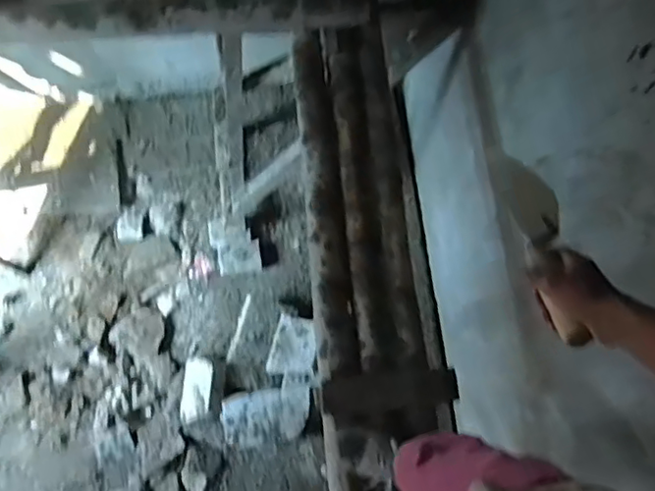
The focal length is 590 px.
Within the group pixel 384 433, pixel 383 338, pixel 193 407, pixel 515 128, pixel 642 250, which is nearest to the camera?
pixel 642 250

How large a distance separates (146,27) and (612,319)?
4.699 ft

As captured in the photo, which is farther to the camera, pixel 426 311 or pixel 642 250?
pixel 426 311

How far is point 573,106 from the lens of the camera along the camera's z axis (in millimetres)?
1280

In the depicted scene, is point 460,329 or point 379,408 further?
point 460,329

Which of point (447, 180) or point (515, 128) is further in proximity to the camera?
point (447, 180)

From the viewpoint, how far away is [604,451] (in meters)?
1.257

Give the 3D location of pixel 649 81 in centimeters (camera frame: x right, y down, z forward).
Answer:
(54.4, -27.6, 99.7)

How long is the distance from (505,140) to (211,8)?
891 millimetres

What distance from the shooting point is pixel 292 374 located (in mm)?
2677

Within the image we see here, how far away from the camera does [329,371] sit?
1397 millimetres

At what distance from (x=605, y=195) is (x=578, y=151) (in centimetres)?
14.4

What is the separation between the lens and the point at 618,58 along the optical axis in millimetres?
1090

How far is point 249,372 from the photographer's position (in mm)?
2684

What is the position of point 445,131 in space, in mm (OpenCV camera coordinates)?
(472, -458, 2364)

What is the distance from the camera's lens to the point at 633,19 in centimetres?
103.4

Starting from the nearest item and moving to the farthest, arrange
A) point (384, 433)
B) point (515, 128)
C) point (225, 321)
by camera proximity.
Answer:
1. point (384, 433)
2. point (515, 128)
3. point (225, 321)

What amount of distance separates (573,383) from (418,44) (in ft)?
4.321

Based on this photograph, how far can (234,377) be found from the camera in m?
2.677

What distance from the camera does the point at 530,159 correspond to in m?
1.519

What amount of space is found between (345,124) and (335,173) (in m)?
0.142

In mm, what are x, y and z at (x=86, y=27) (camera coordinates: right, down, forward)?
(-667, -603, 1636)

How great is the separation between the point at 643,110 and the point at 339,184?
745 millimetres
